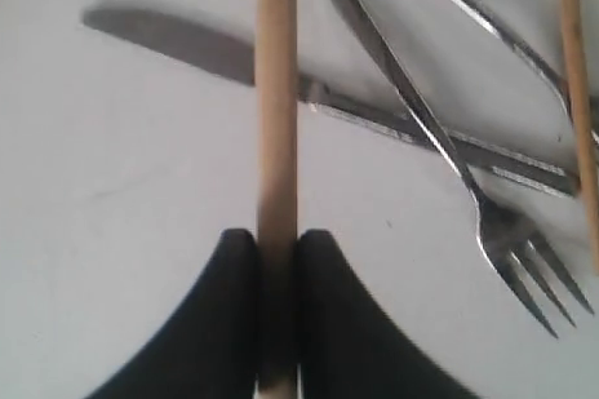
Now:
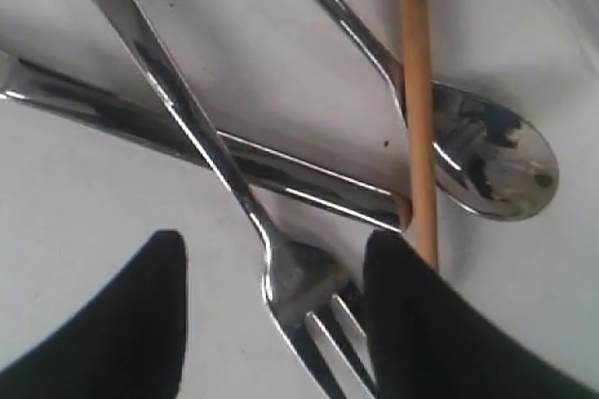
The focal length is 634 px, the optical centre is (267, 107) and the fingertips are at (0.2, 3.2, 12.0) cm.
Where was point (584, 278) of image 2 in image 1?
out of view
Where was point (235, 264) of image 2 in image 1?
[457, 218]
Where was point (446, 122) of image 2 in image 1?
out of view
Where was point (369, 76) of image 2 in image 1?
[543, 91]
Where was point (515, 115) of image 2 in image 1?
out of view
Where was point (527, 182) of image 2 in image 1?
out of view
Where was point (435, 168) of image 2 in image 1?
[595, 151]
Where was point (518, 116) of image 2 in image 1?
out of view
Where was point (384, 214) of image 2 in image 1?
[560, 186]
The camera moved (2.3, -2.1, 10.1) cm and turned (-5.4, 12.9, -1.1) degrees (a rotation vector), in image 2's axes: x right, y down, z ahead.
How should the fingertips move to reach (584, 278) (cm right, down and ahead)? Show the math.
Match in image 1: out of view, so can't triangulate
Depth by eye ≈ 18.3 cm
Right of the camera ≈ 9.0 cm
Down from the camera ≈ 4.9 cm
From the fingertips = (right, down, depth) − fingertips = (9.0, 4.9, 18.3) − (0.2, 3.2, 12.0) = (8.8, 1.7, 6.3) cm
Between the fingers? no
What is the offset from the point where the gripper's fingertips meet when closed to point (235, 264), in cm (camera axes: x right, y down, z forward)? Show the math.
Match in image 1: (457, 218)
Lens distortion: small
Corrected for the turn = (457, 218) rotated by (5.4, -12.9, 1.1) degrees = (306, 156)
Shift in y = 156 − 264 = -108 px
Pixels from centre = 156 − 107 = 49 px
Depth = (focal length × move down − pixels from centre × move ahead) / shift = (634 × (-2.1) − 49 × 10.1) / (-108) = (-1331.4 − 494.9) / (-108) = -1826.3 / (-108) = 16.9 cm
Right of the camera = (x − centre x) × depth / focal length = (235 − 267) × 16.9 / 634 = -0.9 cm
Down from the camera = (y − centre y) × depth / focal length = (264 − 107) × 16.9 / 634 = 4.2 cm
From the fingertips = (right, down, depth) − fingertips = (-0.9, 4.2, 16.9) − (0.2, 3.2, 12.0) = (-1.1, 1.0, 4.9) cm
Between the fingers? no
